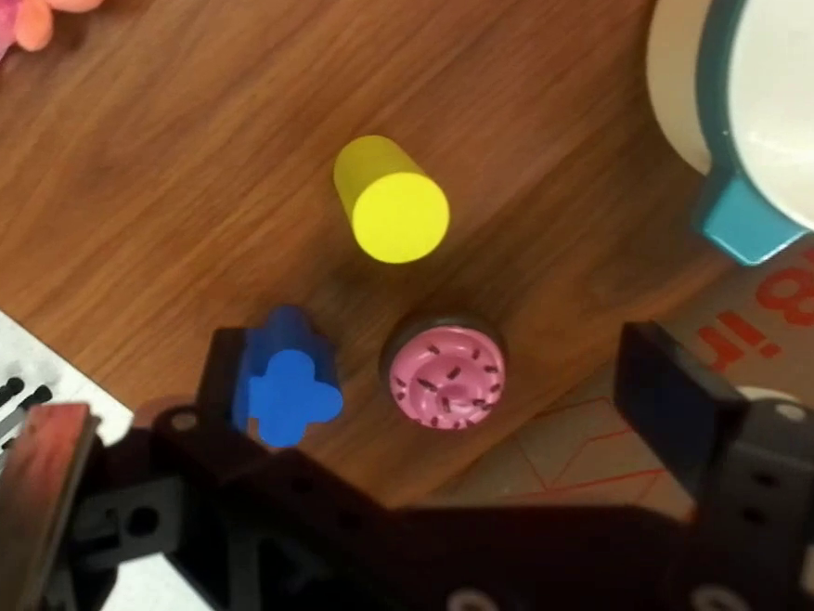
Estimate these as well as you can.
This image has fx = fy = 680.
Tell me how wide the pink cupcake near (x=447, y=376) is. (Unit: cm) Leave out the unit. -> 4.6
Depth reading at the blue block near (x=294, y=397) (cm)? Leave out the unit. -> 25.6
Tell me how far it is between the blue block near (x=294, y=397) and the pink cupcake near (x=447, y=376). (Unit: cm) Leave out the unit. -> 5.7
